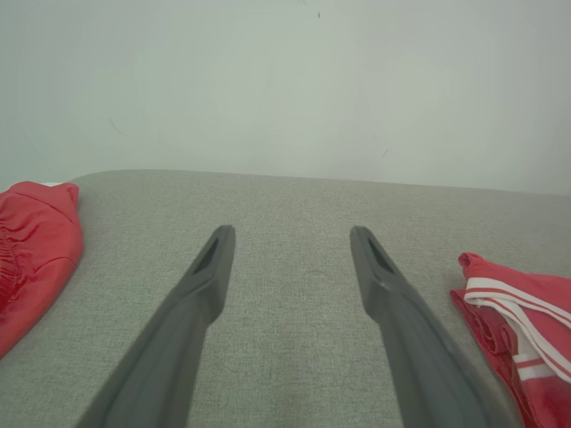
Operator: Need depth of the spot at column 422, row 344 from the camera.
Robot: 6.3 cm.
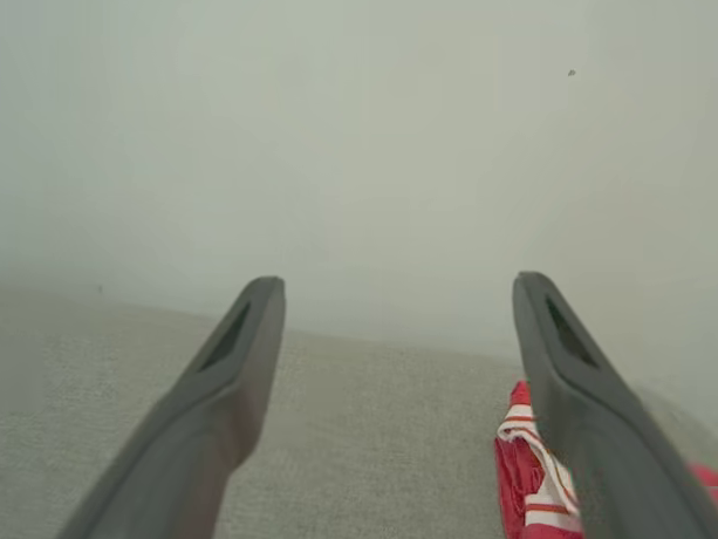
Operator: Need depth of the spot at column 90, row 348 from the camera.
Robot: 36.5 cm.
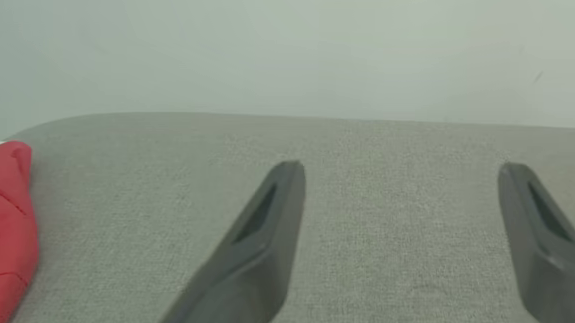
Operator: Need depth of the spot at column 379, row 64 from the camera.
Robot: 63.3 cm.
